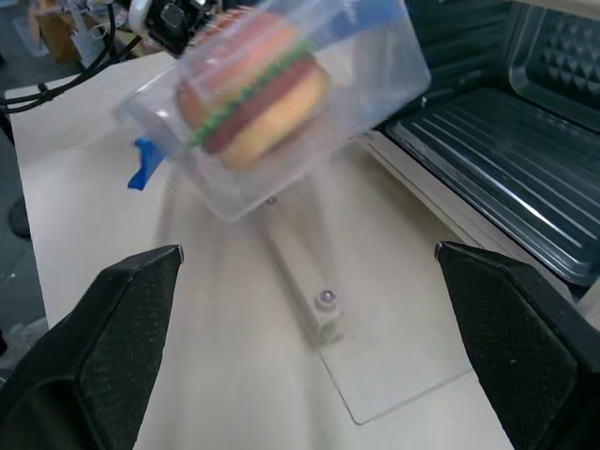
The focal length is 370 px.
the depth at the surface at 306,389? Somewhere near 22 centimetres.
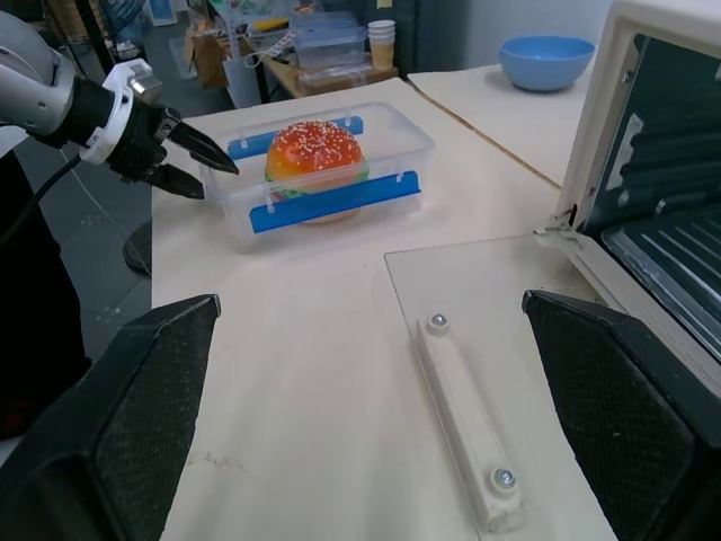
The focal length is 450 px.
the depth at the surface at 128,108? Somewhere near 33 centimetres.
